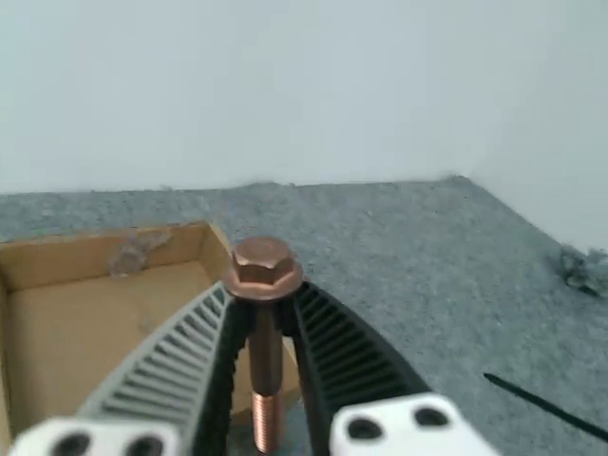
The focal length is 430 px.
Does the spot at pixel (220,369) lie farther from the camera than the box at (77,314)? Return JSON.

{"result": false}

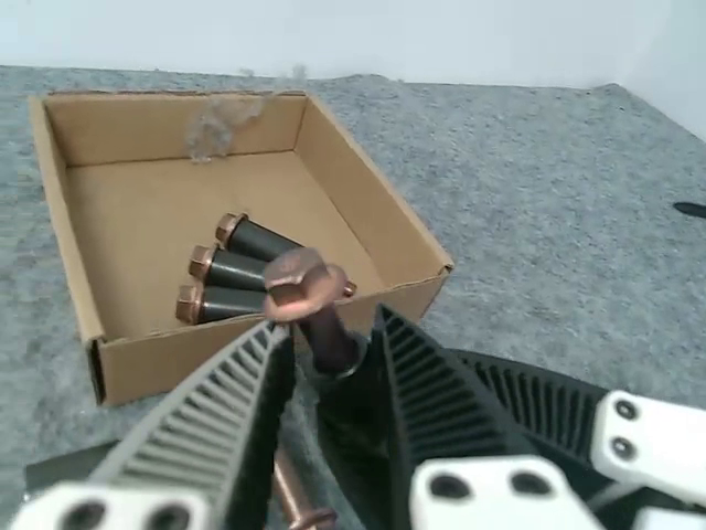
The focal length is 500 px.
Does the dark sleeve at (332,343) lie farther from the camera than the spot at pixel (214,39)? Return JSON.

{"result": false}

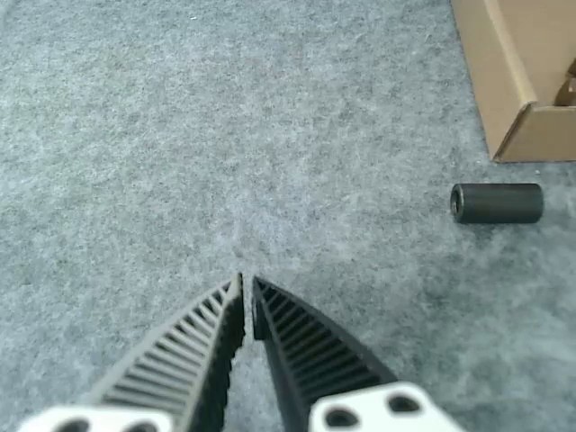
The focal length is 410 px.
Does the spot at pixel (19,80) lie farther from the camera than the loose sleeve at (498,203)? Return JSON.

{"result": true}

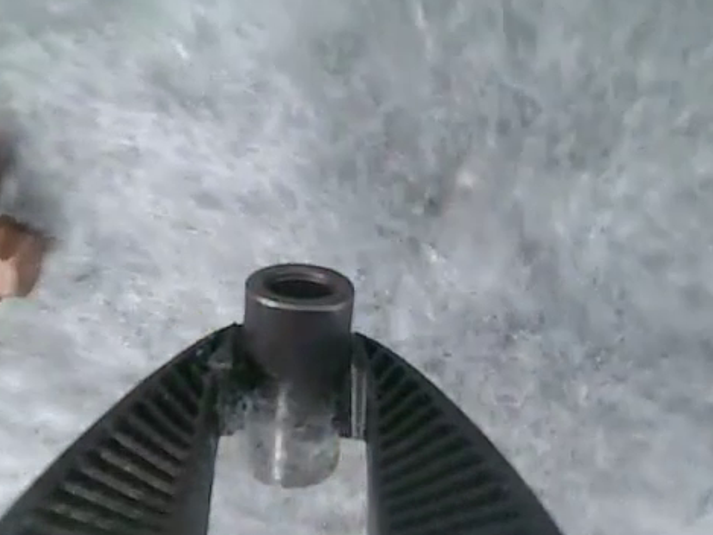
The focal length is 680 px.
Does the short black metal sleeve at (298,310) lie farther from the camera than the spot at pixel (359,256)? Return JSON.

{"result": false}

